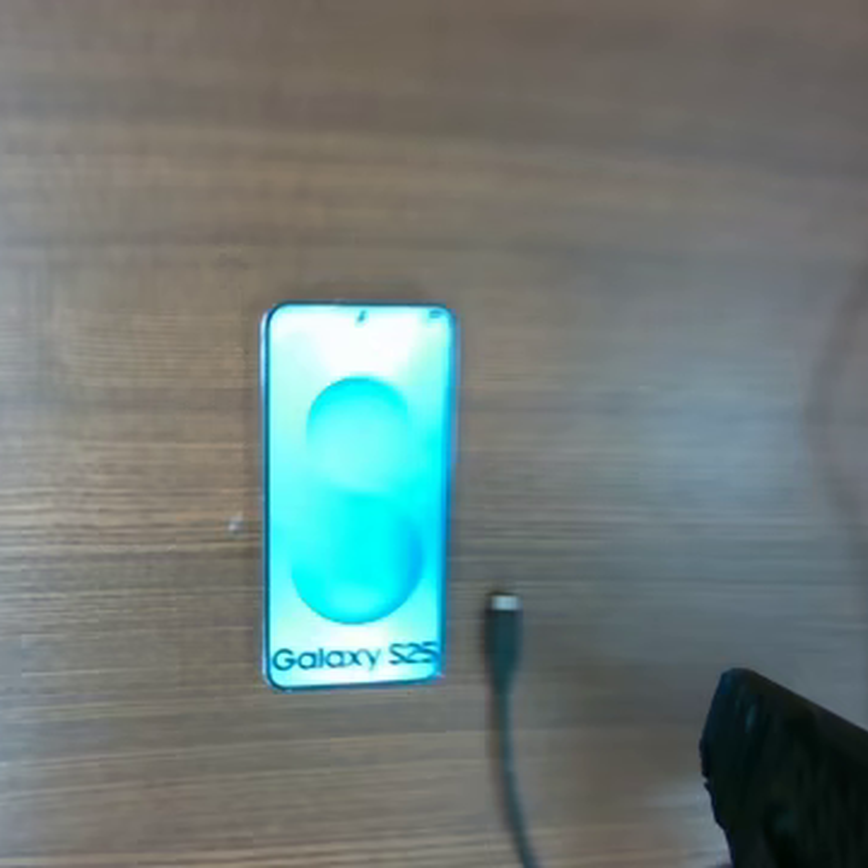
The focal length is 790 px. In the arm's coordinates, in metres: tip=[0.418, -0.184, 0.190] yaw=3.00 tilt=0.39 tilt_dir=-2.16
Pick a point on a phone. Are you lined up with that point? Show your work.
Phone: at (360, 360)
Going straight down, the gripper lands at: (234, 471)
Gap right in the picture ≈ 0.045 m
Gap up in the picture ≈ 0.041 m
Picture right, in the arm's axes = (cos(yaw), sin(yaw)) = (cos(3.00), sin(3.00)) = (-0.990, 0.141)
Picture up, in the arm's axes = (-sin(yaw), cos(yaw)) = (-0.141, -0.990)
Move = gap right * picture right + gap up * picture up = 0.045 * (-0.990, 0.141) + 0.041 * (-0.141, -0.990) = (-0.050, -0.034) m
New position = tip + move = (0.418, -0.184) + (-0.050, -0.034) = (0.368, -0.218) m
Length of the move = sqrt((-0.050)^2 + (-0.034)^2) = 0.060 m
Lined up (within 0.02 m)? 0.060 >= 0.02, so no
